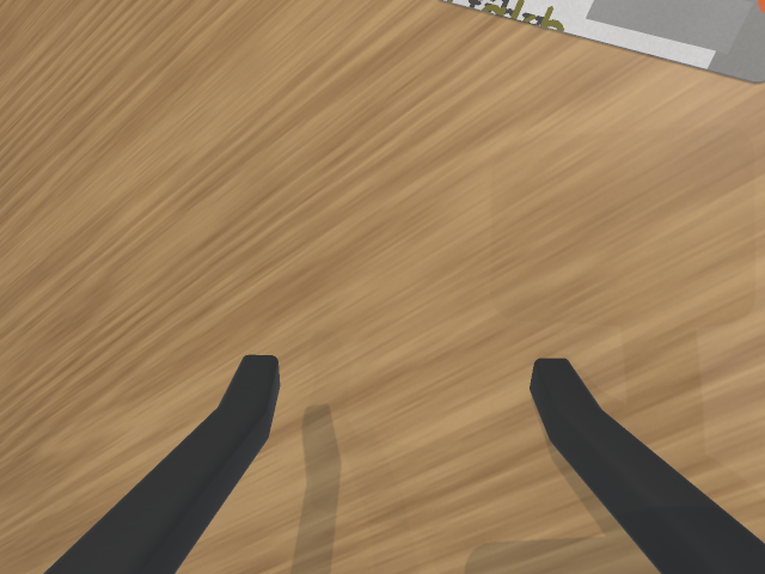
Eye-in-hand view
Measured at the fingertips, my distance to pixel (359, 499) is 5.0 cm.
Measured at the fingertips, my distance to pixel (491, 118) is 7.0 cm.
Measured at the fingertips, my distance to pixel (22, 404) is 17.8 cm.
